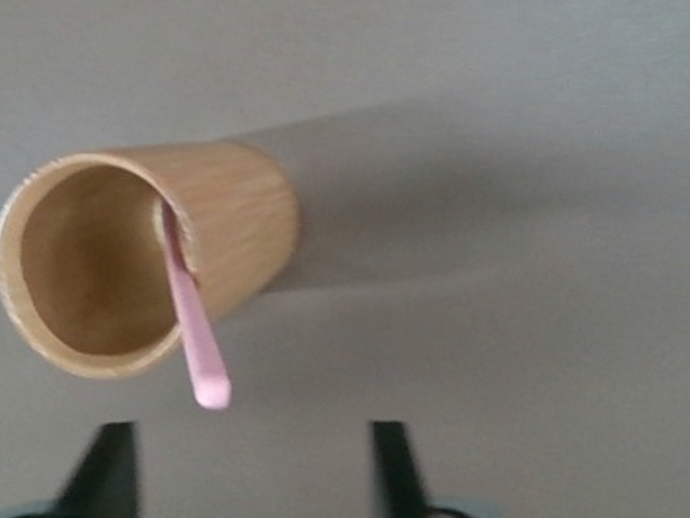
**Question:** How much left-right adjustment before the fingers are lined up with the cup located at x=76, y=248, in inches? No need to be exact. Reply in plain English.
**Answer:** Centering the tool tip on the cup located at x=76, y=248 calls for a sideways translation of 3 in left.

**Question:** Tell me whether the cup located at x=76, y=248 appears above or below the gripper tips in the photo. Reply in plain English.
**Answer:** The cup located at x=76, y=248 appears above the gripper tips in the photo.

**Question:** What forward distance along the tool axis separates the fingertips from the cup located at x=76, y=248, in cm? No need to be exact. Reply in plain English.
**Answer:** Depth-wise, along the approach, the cup located at x=76, y=248 lies in front of the fingers by 17 cm.

